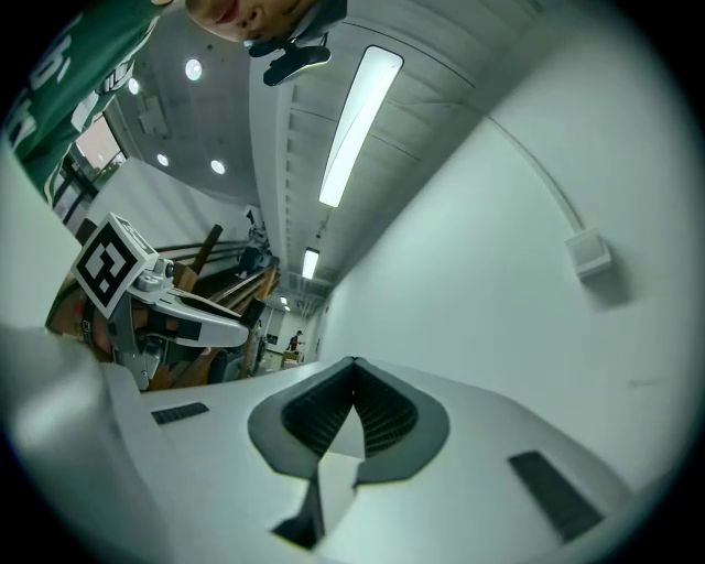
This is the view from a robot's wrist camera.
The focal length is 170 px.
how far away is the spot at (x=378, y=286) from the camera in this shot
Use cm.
About 125.8 cm.
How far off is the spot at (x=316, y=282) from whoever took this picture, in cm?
360.2 cm from the camera.
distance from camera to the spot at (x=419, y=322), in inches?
Around 27.2 in.
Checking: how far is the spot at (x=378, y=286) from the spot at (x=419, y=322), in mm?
approx 590 mm
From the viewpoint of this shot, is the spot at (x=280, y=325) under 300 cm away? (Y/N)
N
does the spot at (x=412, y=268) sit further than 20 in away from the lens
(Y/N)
Y
